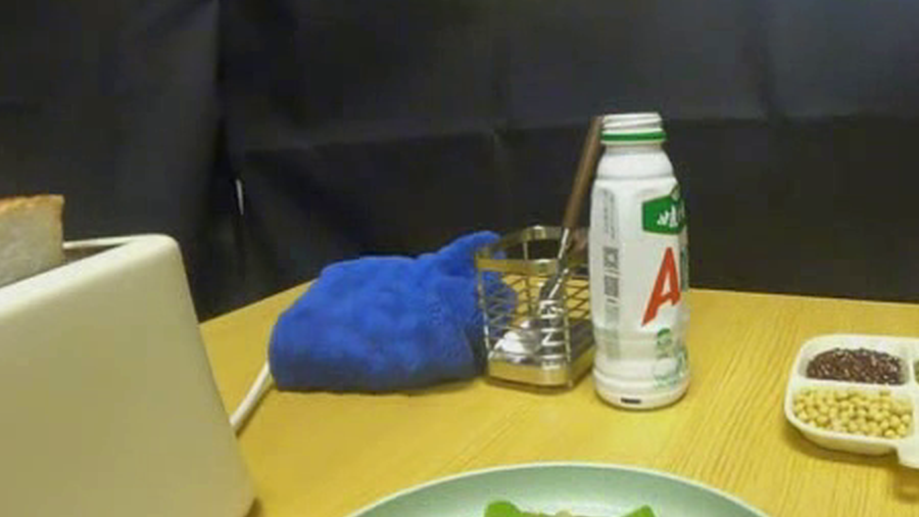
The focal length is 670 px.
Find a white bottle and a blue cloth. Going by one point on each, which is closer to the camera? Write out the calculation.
White bottle: at (634, 262), depth ≈ 39.7 cm
Blue cloth: at (380, 334), depth ≈ 46.8 cm
Depths: 39.7 < 46.8
Closer to the camera: white bottle
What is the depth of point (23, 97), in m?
0.672
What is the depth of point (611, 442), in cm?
39.3
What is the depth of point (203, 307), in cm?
102.2
